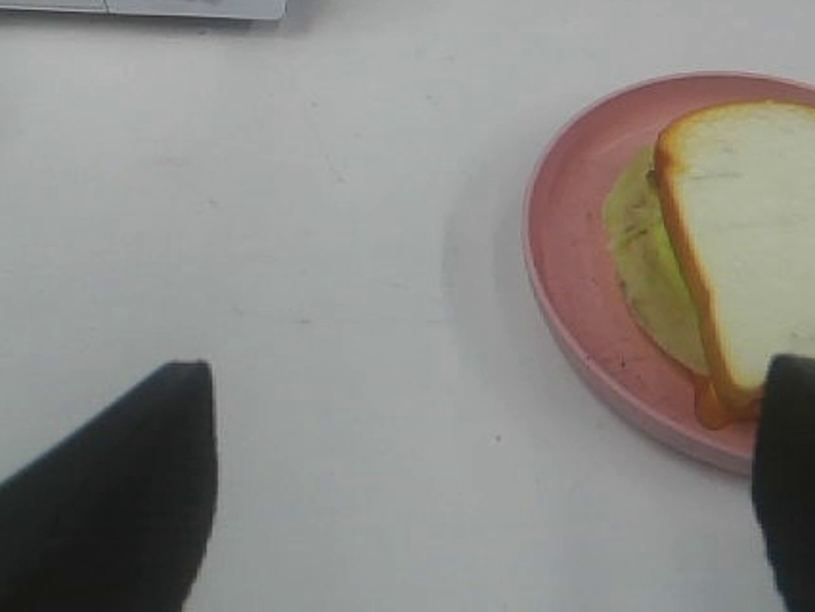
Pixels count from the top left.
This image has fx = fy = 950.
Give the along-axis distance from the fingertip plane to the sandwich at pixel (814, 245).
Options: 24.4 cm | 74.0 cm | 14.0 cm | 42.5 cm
24.4 cm
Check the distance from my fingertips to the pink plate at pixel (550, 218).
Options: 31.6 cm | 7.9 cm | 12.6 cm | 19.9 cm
31.6 cm
